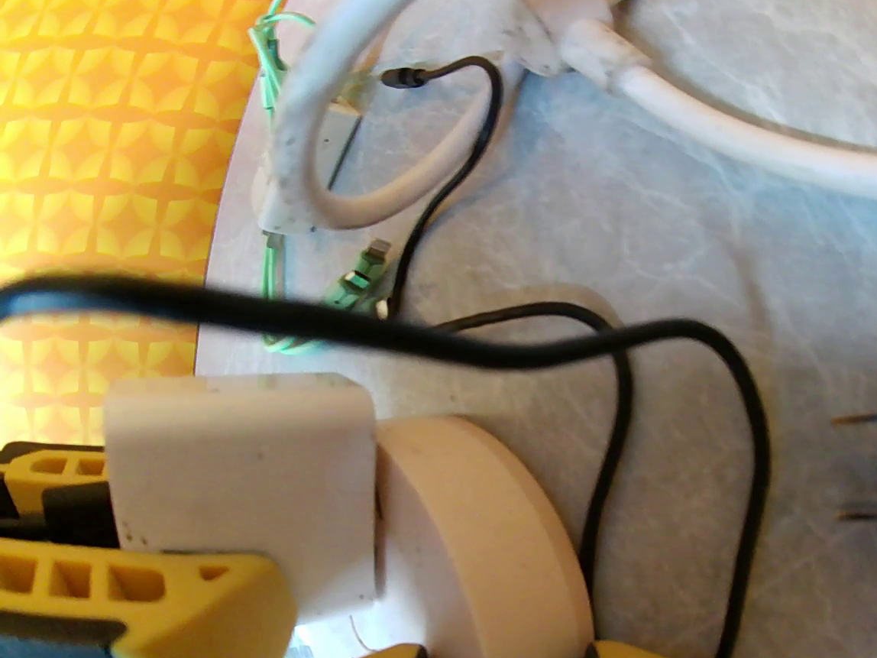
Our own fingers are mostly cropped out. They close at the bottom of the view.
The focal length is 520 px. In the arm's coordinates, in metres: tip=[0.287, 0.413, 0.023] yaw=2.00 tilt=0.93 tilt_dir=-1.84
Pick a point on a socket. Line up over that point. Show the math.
Socket: at (474, 540)
Going straight down, the gripper lands at: (502, 644)
Offset right in the image ≈ 0.001 m
Offset up in the image ≈ 0.023 m
Image right, in the arm's axes = (cos(yaw), sin(yaw)) = (cos(2.00), sin(2.00)) = (-0.416, 0.909)
Image up, in the arm's axes = (-sin(yaw), cos(yaw)) = (-0.909, -0.416)
Move = offset right × image right + offset up × image up = 0.001 × (-0.416, 0.909) + 0.023 × (-0.909, -0.416) = (-0.021, -0.009) m
New position = tip + move = (0.287, 0.413) + (-0.021, -0.009) = (0.266, 0.404) m
Distance to move = √((-0.021)² + (-0.009)²) = 0.023 m
Lined up already (within 0.02 m)? 0.023 ≥ 0.02, so no
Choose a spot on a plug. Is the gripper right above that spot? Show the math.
Plug: at (237, 479)
Going straight down, the gripper lands at: (502, 644)
Offset right in the image ≈ -0.019 m
Offset up in the image ≈ 0.033 m
Image right, in the arm's axes = (cos(yaw), sin(yaw)) = (cos(2.00), sin(2.00)) = (-0.416, 0.909)
Image up, in the arm's axes = (-sin(yaw), cos(yaw)) = (-0.909, -0.416)
Move = offset right × image right + offset up × image up = -0.019 × (-0.416, 0.909) + 0.033 × (-0.909, -0.416) = (-0.022, -0.031) m
New position = tip + move = (0.287, 0.413) + (-0.022, -0.031) = (0.265, 0.382) m
Distance to move = √((-0.022)² + (-0.031)²) = 0.038 m
Lined up (within 0.02 m)? 0.038 ≥ 0.02, so no
